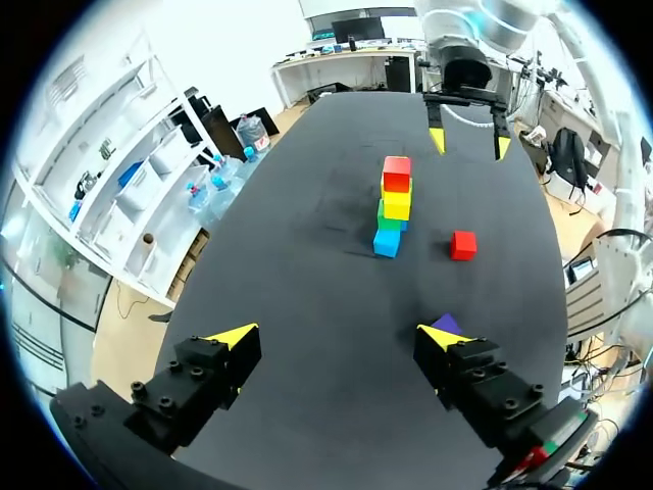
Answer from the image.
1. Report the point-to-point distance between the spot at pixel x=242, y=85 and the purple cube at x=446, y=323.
110.4 in
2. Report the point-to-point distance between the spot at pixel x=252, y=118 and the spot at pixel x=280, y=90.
43.6 in
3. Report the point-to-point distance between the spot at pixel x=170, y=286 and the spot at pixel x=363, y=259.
65.6 in
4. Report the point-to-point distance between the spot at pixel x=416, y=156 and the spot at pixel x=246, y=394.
20.5 in
